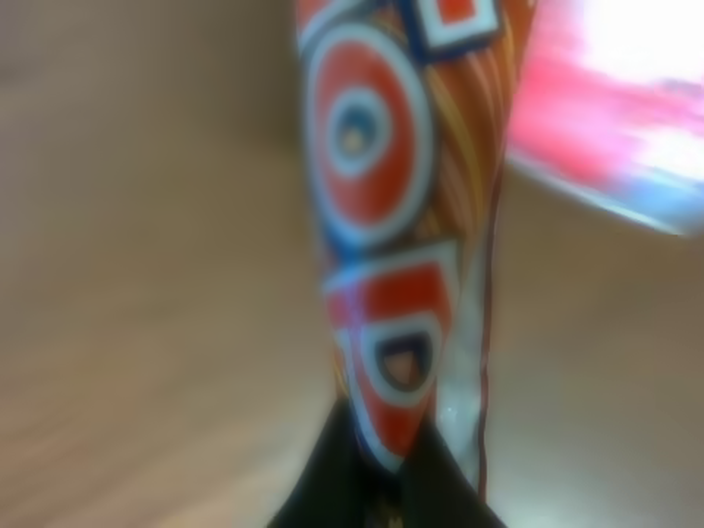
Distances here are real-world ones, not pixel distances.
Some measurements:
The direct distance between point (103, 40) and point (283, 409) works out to 207 mm.
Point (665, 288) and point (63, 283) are 294 mm apart.
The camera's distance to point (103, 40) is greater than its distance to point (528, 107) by 58 mm.
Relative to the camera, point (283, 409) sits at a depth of 234 mm.
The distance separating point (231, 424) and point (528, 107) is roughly 198 mm.
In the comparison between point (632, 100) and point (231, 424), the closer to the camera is point (632, 100).
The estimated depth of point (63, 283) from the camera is 245 mm.
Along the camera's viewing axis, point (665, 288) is 216 mm out.
